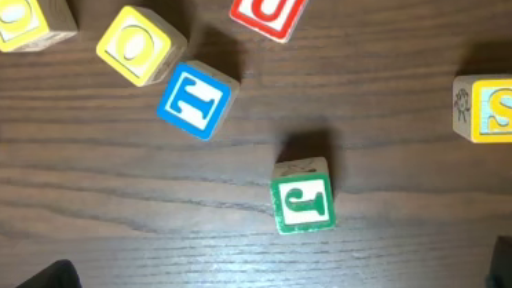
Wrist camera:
Is the green-faced cube seen at 300,178 less broad than 60 mm? (yes/no)
yes
Moving the red-faced cube seen at 270,2 toward the yellow cube seen at 25,10: is that a move to the left or to the right in this view?
left
Horizontally, relative to the yellow cube seen at 25,10, is the green-faced cube seen at 300,178 left or right in the picture?
right
With respect to the red-faced cube seen at 270,2, does the green-faced cube seen at 300,178 appear down or up in the frame?
down
